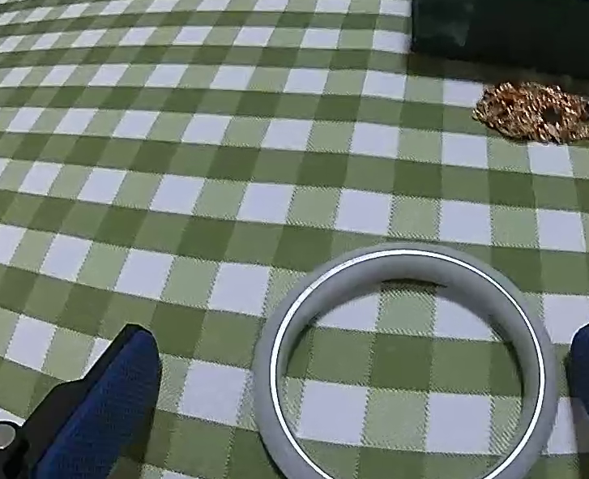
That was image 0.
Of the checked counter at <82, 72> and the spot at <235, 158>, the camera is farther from the checked counter at <82, 72>.
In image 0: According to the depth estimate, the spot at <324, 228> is 140 mm from the camera.
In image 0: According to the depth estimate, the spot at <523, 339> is 110 mm from the camera.
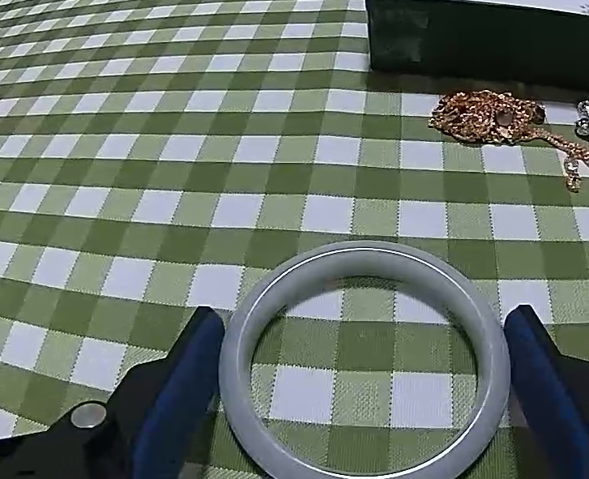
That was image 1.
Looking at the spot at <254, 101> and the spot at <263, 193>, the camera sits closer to the spot at <263, 193>.
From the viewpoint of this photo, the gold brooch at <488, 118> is 170 mm away.
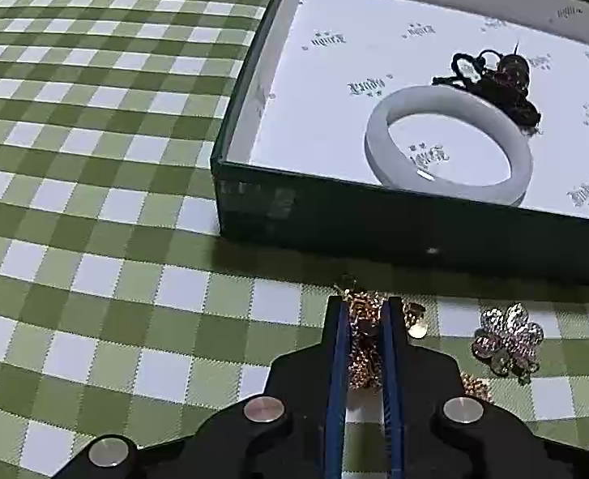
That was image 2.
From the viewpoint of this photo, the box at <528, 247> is 146 mm away.
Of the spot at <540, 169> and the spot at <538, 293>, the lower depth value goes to the spot at <538, 293>.
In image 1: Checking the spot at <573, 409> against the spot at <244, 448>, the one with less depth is the spot at <573, 409>.
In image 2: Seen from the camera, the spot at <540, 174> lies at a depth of 195 mm.
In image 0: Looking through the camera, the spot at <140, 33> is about 212 mm away.
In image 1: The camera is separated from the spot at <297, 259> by 137 mm.
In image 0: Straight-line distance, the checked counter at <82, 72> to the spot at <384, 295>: 164 mm.
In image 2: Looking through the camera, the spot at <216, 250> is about 161 mm away.
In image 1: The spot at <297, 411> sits 117 mm from the camera.
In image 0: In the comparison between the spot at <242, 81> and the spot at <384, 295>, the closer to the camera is the spot at <384, 295>.
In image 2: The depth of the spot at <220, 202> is 149 mm.
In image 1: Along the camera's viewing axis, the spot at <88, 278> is 149 mm out.
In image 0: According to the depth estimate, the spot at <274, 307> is 128 mm from the camera.
